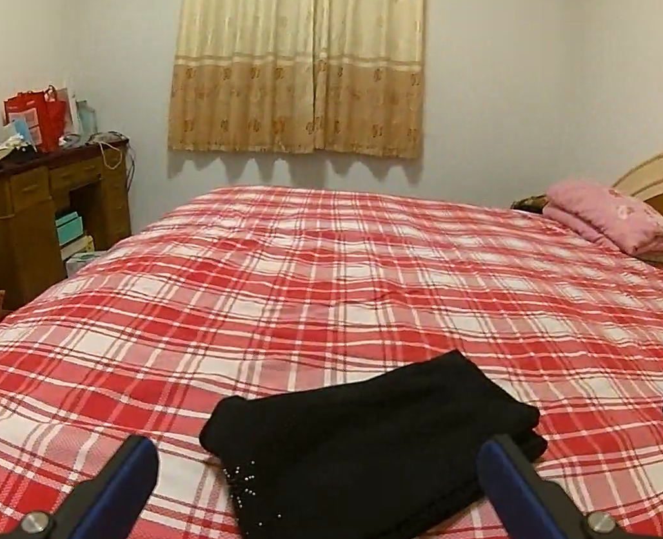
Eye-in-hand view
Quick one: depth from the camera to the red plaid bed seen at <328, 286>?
0.655 m
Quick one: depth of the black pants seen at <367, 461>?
0.272 m
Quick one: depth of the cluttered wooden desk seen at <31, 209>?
1.408 m
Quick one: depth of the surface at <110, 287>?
0.546 m
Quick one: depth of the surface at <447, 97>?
2.190 m
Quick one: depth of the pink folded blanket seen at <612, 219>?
1.190 m
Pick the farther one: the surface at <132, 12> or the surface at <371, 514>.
The surface at <132, 12>
